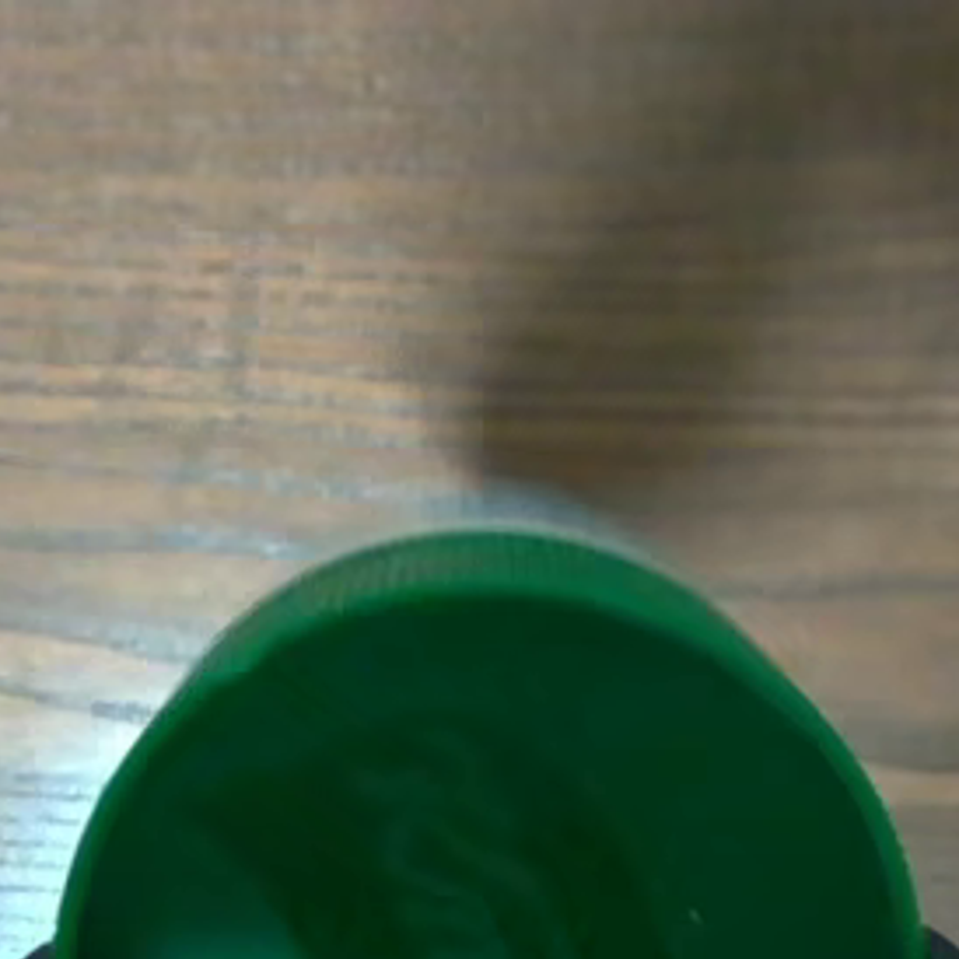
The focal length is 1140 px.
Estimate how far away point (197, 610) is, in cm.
24.0
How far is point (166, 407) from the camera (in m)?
0.23
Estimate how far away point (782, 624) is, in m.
0.23
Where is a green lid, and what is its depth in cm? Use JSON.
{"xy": [488, 932], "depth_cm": 8.5}
